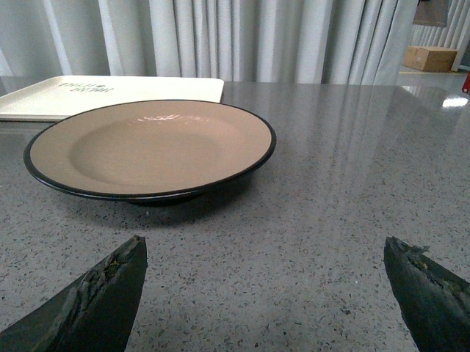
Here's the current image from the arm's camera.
How far is the wide grey-brown plate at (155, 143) laterally from where the fingertips are?
=> The side offset from the fingertips to the wide grey-brown plate works out to 9.9 centimeters left.
I need the approach-axis distance from the fingertips to the wide grey-brown plate.
=> The fingertips would draw level with the wide grey-brown plate after a forward move of 23.1 centimeters.
